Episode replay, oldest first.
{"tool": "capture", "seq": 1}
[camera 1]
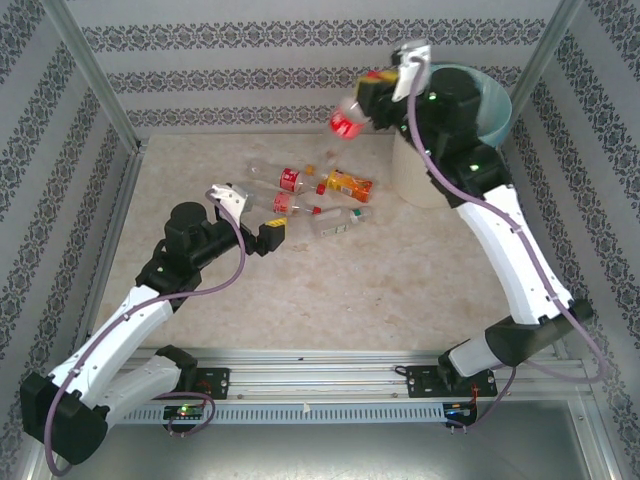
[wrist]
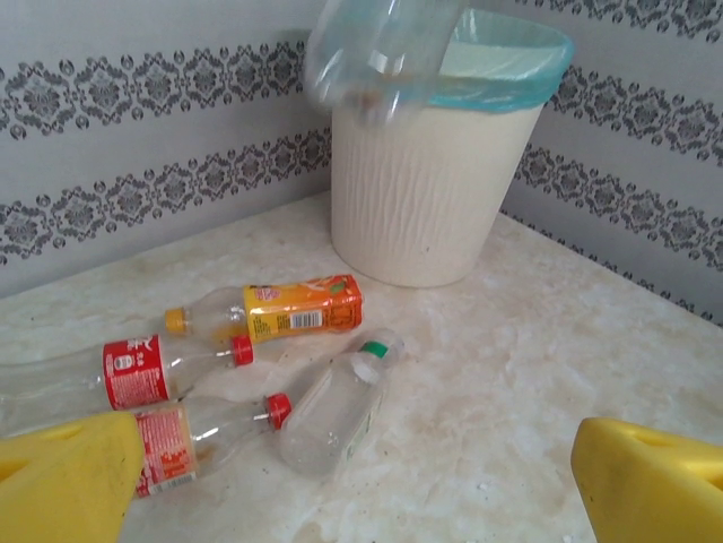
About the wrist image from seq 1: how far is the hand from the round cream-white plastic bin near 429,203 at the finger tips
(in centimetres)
44.0
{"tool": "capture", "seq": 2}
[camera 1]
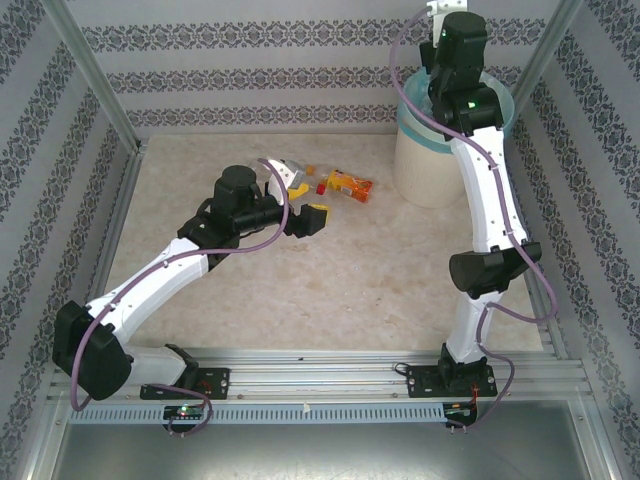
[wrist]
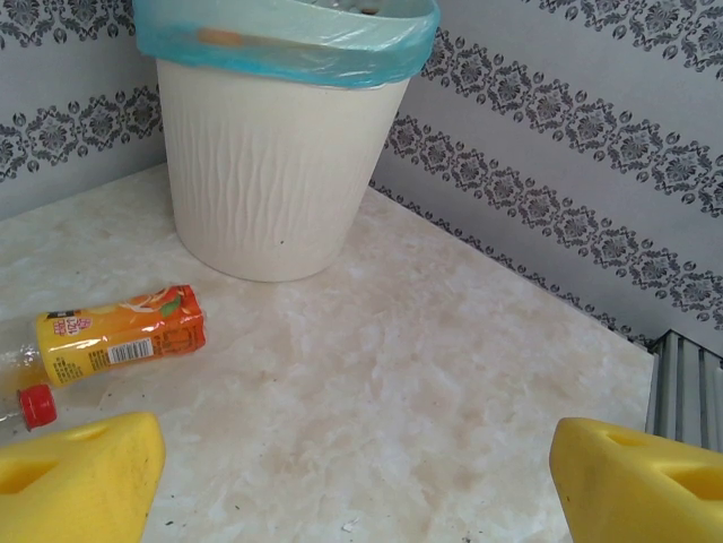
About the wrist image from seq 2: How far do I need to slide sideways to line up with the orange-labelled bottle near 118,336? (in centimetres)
left by 19.5
